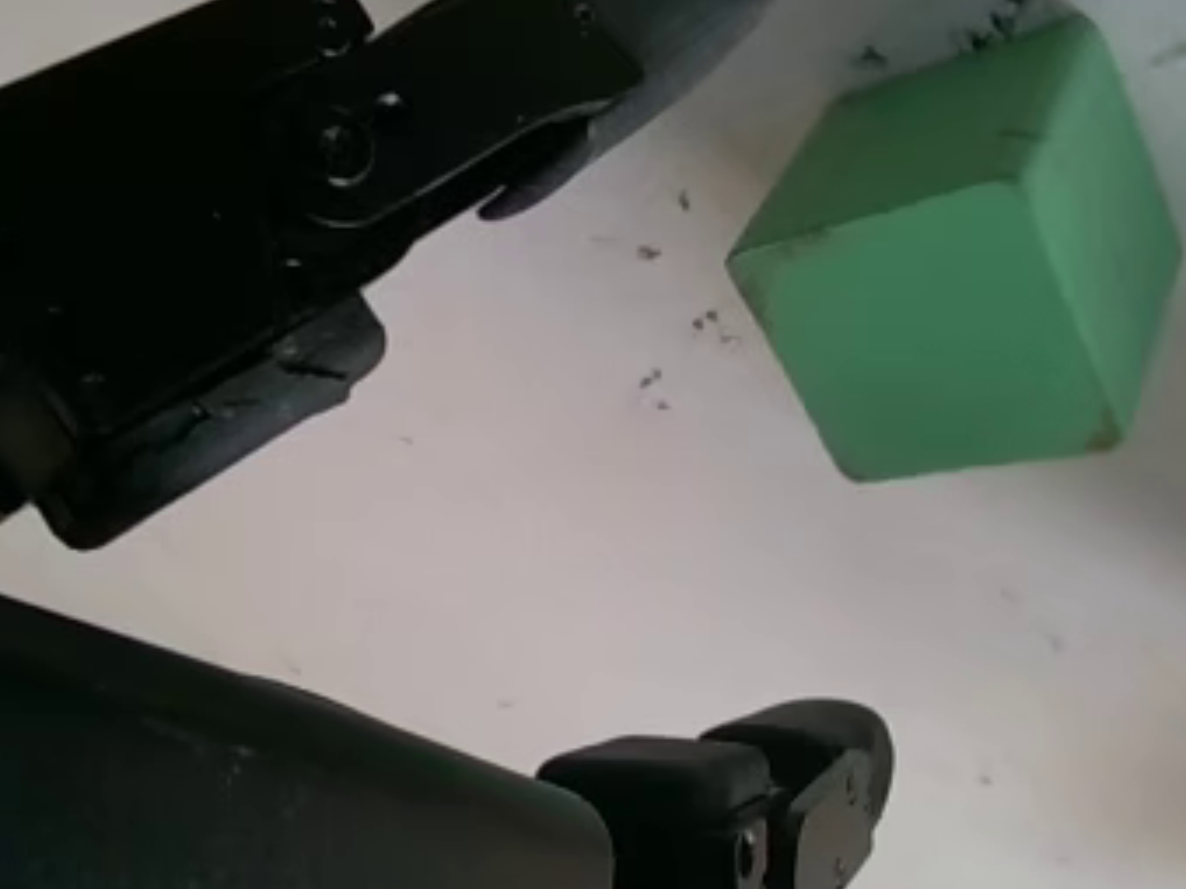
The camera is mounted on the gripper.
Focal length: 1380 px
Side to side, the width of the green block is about 65 mm.
